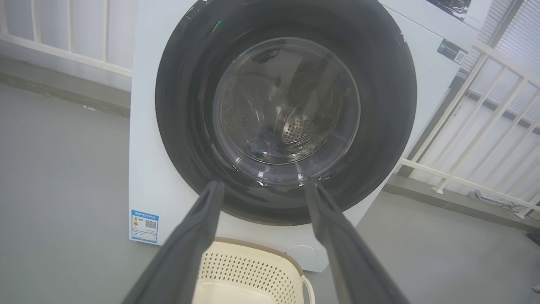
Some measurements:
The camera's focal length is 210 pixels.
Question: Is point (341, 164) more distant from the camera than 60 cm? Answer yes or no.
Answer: No.

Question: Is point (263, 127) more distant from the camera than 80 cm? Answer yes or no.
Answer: No.

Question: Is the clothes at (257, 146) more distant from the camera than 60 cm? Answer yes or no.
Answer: No.

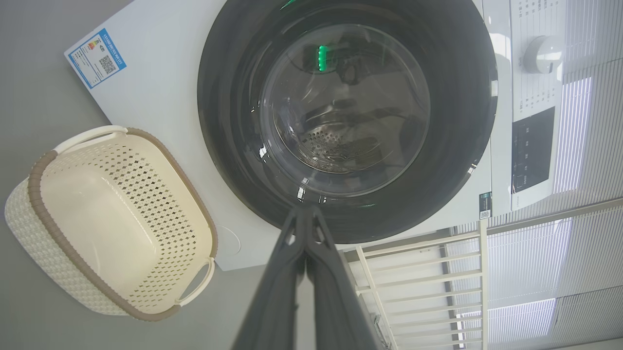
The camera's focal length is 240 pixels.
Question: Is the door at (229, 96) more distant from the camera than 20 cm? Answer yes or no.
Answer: Yes.

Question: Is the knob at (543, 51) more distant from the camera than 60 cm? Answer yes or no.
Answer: No.

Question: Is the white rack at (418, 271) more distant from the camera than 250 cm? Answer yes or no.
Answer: No.

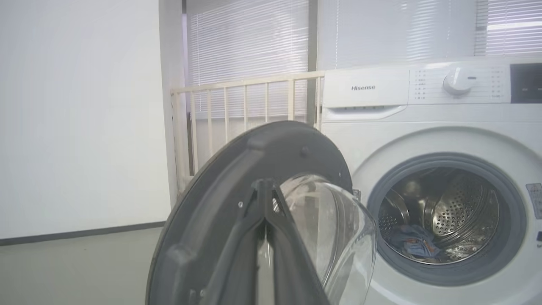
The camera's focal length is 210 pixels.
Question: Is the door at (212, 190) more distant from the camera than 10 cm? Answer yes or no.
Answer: Yes.

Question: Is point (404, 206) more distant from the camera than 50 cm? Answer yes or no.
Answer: Yes.

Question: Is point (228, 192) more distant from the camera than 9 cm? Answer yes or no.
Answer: Yes.

